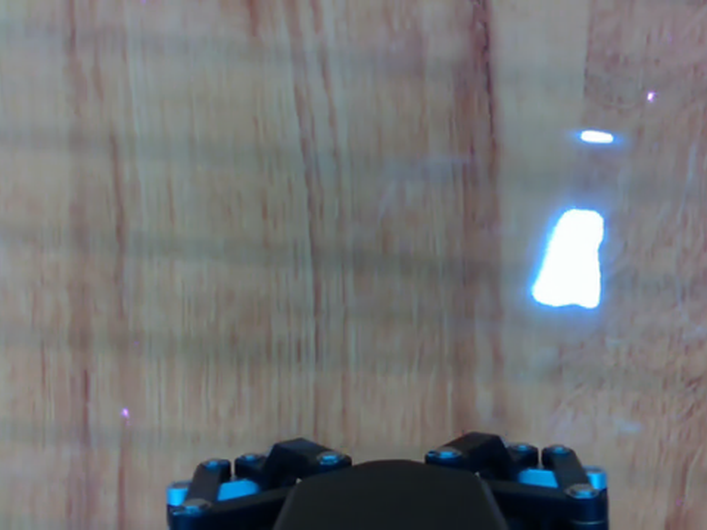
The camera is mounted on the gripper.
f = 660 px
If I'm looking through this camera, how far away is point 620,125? Roughly 26.7 centimeters
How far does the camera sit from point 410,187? Roughly 27.2 centimeters
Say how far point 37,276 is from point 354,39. Roughly 16.0 centimeters
